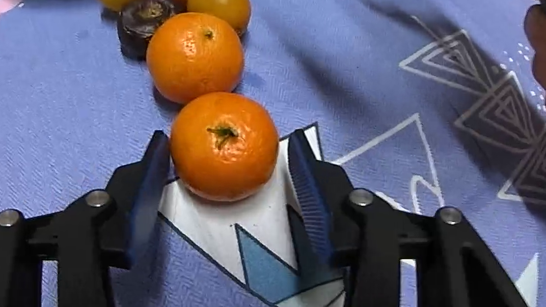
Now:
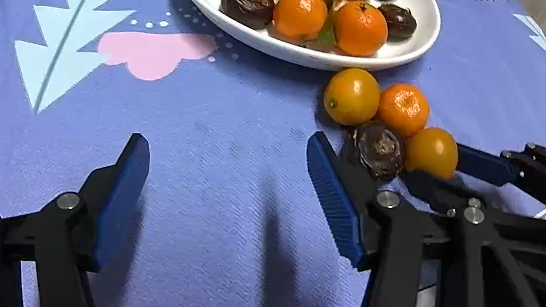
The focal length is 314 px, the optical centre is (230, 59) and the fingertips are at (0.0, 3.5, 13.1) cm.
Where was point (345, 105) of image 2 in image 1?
out of view
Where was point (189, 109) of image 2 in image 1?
[0, 47]
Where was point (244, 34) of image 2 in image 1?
out of view
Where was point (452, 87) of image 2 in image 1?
out of view
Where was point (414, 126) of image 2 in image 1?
out of view
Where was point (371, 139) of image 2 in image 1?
[136, 10]
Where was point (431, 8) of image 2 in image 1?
out of view
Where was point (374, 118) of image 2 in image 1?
out of view
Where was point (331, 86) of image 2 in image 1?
out of view
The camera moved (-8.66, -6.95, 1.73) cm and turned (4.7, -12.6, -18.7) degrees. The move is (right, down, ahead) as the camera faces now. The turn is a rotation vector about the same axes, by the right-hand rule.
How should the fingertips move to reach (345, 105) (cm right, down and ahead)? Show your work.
In image 1: out of view, so can't triangulate
Estimated depth ≈ 17.4 cm
Right of the camera ≈ 6.7 cm
Down from the camera ≈ 2.7 cm
From the fingertips = (right, down, depth) − fingertips = (6.7, 2.7, 17.4) − (0.0, 3.5, 13.1) = (6.7, -0.8, 4.3) cm
Would closing now pinch that exact spot? no
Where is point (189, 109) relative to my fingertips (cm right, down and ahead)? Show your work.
In image 1: (0, 47)
Lens distortion: too large to triangulate
Estimated depth ≈ 19.4 cm
Right of the camera = (x − centre x) × depth ÷ focal length = (189 − 230) × 19.4 ÷ 314 = -2.5 cm
Down from the camera = (y − centre y) × depth ÷ focal length = (109 − 59) × 19.4 ÷ 314 = 3.1 cm
From the fingertips = (right, down, depth) − fingertips = (-2.5, 3.1, 19.4) − (0.0, 3.5, 13.1) = (-2.5, -0.4, 6.3) cm
Would closing now pinch that exact spot? no
